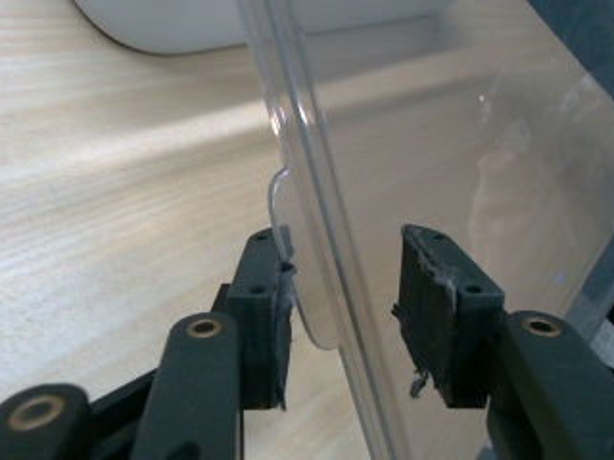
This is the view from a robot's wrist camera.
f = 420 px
How far is point (325, 340) from me, looking through this camera (centimetres)? A rough figure will do.
about 13 centimetres

How far does the camera sit from point (488, 284) (centimetres)? A rough figure will do.
about 8 centimetres

Is point (165, 378) at a shallower depth than point (121, 146)? Return a boolean.
true

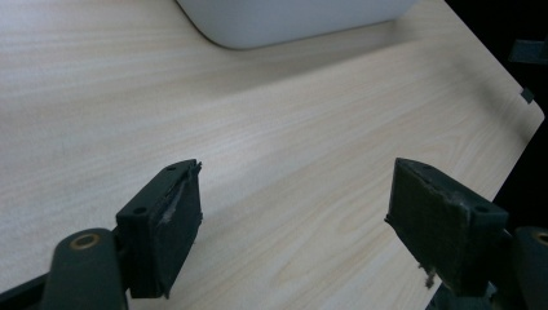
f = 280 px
How far is point (48, 153) from me, looking through this camera (centimetres)? A rough figure will do.
about 12 centimetres

How far does the camera sit from point (332, 253) (centimetres)? A rough figure will do.
about 16 centimetres

Is point (159, 239) at a shallower depth than point (277, 213)? Return a boolean.
true

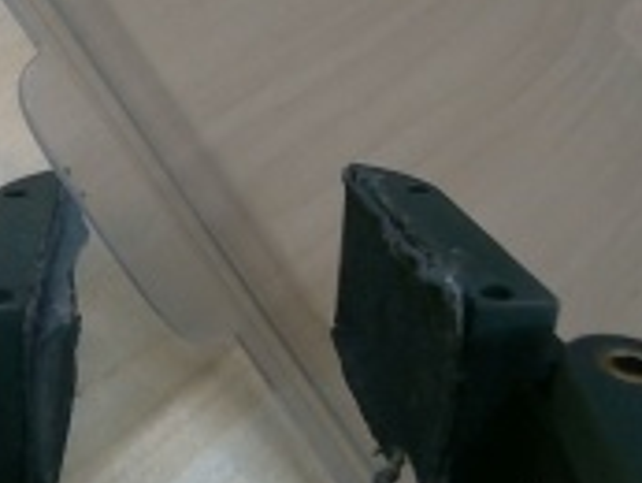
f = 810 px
How far is point (551, 68) from me, looking through this camera (centimetres)? A rough figure will do.
about 19 centimetres

How far does the camera sit from point (469, 5) (centimetres)? A rough figure will do.
about 18 centimetres

Is point (87, 280) at a shallower depth than point (339, 202)? Return a boolean.
true

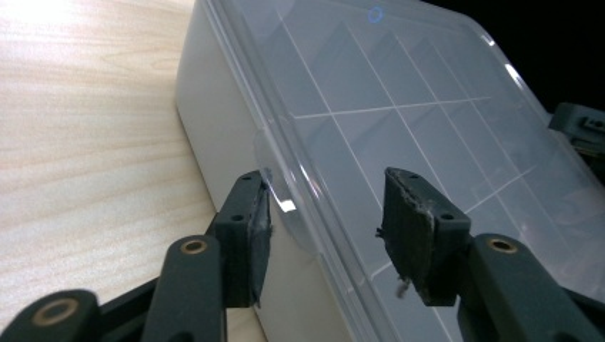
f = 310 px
How far is point (441, 205) from me, looking through this camera (centimetres)? A rough figure will do.
about 8 centimetres

How far does the camera sit from point (435, 240) (centimetres)? A rough figure will do.
about 7 centimetres

Is point (491, 63) at a shallower depth than point (140, 195)? Return a boolean.
false

